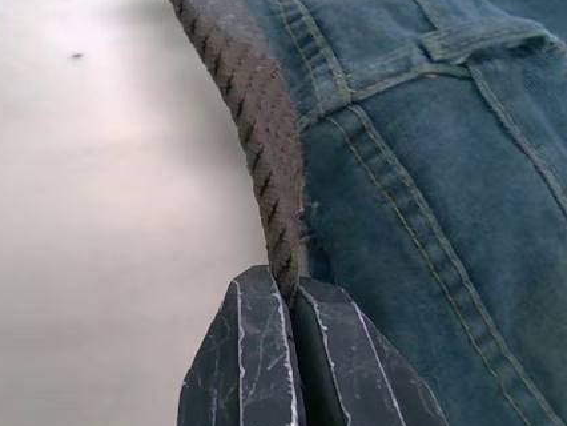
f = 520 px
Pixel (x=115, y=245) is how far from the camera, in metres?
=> 0.161 metres
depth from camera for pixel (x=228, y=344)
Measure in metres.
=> 0.069 metres
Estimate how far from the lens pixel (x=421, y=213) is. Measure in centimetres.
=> 16.2 centimetres
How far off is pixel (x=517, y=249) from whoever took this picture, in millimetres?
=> 165 millimetres
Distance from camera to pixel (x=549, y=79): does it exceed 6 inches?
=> yes
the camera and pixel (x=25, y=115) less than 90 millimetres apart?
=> no
